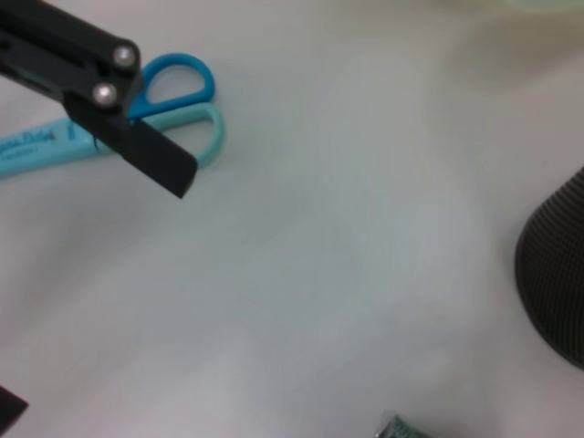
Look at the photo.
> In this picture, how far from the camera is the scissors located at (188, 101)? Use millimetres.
235 mm
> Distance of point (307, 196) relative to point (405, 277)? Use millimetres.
51 mm
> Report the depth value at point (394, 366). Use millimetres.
206 mm
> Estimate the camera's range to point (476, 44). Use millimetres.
244 mm
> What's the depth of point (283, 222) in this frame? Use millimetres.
226 mm
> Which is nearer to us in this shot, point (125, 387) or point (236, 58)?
Point (125, 387)
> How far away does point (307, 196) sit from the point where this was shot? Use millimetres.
228 mm
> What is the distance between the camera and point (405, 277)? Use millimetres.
215 mm
